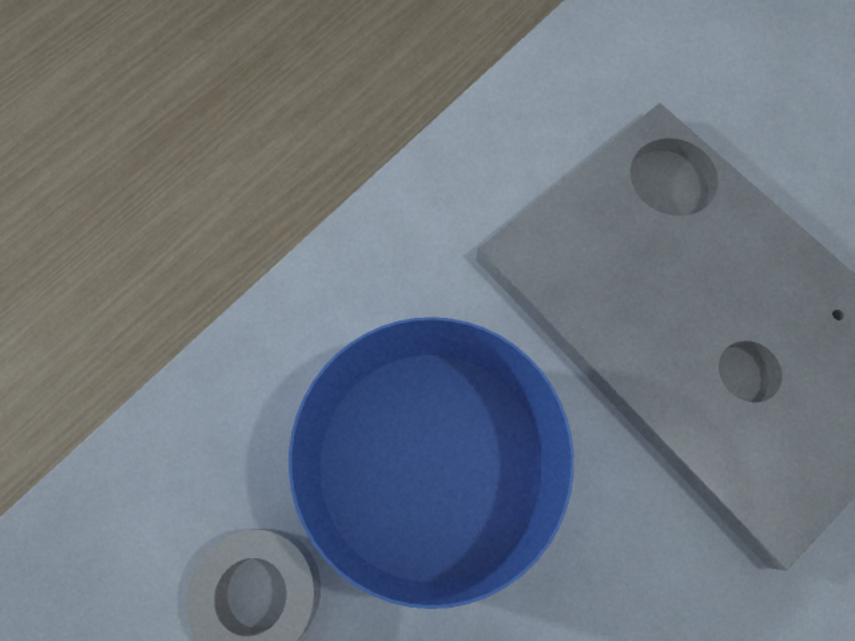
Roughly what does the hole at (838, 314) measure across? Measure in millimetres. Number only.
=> 6
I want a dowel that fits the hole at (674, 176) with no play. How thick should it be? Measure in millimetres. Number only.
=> 48
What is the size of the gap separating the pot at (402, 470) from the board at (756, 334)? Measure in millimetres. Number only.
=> 34
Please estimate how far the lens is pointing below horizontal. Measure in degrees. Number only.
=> 73
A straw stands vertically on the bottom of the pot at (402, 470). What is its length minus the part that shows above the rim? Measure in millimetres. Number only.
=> 52
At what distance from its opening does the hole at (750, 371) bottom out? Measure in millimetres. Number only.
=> 13
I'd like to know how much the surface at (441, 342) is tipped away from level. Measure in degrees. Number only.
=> 86
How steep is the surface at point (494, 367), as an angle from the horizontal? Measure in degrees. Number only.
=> 83
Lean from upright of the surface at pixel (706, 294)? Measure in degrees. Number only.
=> 90
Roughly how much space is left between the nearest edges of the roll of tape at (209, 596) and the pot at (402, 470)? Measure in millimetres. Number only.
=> 14
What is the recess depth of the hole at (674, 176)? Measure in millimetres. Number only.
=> 13
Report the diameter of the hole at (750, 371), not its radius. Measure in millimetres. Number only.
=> 31
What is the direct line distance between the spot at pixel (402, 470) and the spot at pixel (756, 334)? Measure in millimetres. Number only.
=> 191
